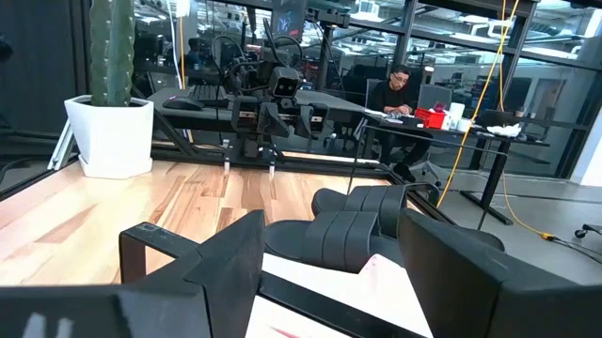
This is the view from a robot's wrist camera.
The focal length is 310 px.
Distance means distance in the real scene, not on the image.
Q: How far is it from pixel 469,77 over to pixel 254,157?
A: The 3D distance between pixel 469,77 and pixel 254,157 comes to 4.6m.
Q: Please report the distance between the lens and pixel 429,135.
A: In this image, the depth of pixel 429,135 is roughly 2.8m.
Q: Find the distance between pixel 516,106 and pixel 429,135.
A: Pixel 516,106 and pixel 429,135 sit about 3.0m from each other.
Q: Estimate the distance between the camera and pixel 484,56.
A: The image puts pixel 484,56 at a depth of 4.3m.
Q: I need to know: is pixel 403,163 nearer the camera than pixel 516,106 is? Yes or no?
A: yes
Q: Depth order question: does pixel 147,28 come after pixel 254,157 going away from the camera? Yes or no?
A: yes
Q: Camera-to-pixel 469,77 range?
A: The image puts pixel 469,77 at a depth of 4.4m.
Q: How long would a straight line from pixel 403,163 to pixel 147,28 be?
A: In the real scene, pixel 403,163 and pixel 147,28 are separated by 3.6m, point to point.
